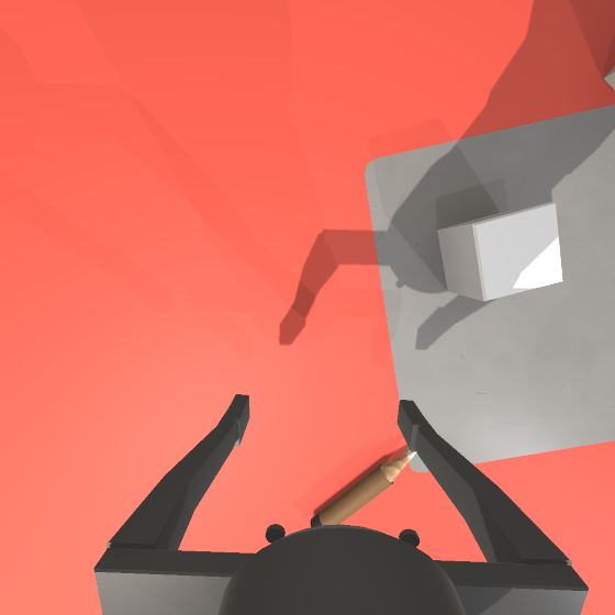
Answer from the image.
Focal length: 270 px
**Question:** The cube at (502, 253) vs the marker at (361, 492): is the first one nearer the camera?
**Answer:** yes

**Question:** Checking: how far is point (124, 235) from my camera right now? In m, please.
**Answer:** Close to 0.190 m.

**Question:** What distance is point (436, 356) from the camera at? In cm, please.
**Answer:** The depth is 20.4 cm.

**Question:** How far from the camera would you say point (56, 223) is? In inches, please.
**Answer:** Roughly 7.4 in from the viewpoint.

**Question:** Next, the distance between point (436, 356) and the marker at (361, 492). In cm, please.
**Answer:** Somewhere around 12.0 cm.

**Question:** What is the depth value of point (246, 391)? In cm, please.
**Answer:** It's roughly 21.2 cm from the lens.

